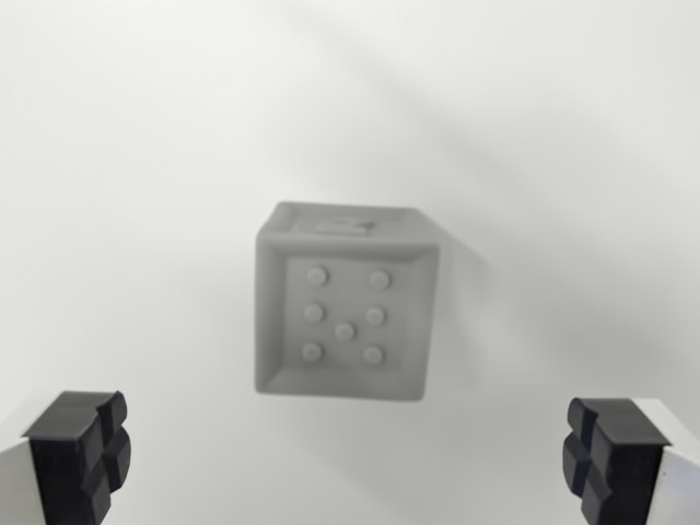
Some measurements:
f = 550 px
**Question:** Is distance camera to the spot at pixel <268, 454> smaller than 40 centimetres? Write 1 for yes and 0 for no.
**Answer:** 1

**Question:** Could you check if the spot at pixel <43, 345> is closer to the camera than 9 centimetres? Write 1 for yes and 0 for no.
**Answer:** 0

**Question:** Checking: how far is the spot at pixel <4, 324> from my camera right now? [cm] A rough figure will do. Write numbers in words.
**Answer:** Twenty-three centimetres.

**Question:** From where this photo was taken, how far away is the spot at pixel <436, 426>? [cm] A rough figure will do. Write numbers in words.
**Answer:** Twenty-four centimetres.

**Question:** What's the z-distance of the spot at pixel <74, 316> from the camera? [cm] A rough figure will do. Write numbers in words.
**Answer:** Twenty-two centimetres.

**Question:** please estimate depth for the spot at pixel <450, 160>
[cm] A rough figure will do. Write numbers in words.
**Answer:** Twenty-one centimetres.

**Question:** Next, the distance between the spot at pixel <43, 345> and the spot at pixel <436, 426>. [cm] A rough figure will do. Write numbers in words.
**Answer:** Seventeen centimetres.

